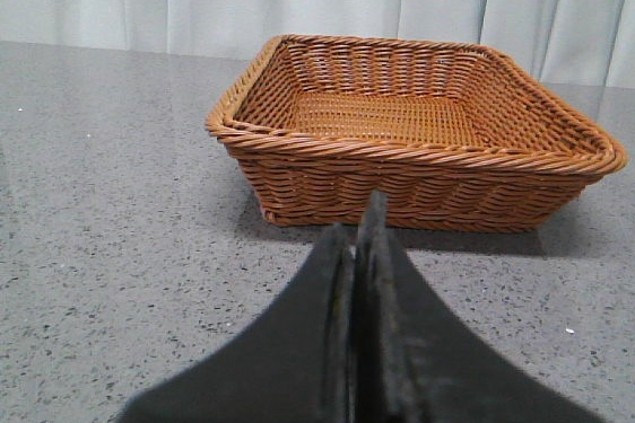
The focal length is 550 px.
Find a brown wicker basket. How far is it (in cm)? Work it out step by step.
Position in the image: (418, 191)
Edge pixels: (207, 128), (616, 140)
Size in the image = √((616 - 207)² + (140 - 128)²) = 409 px
Physical size ≈ 23.9 cm
Depth = focal length × physical size / size in the image = 550 × 23.9 / 409 = 32.1 cm
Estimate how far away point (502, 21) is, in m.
0.76
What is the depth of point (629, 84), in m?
0.80
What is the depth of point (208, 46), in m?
0.78
